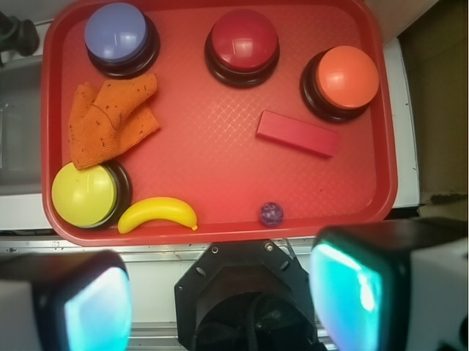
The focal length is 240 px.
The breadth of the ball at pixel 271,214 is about 2.5 cm.
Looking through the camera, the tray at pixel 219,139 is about 28.6 cm away.
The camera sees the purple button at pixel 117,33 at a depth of 25.7 cm.
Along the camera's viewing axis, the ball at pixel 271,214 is 26.1 cm out.
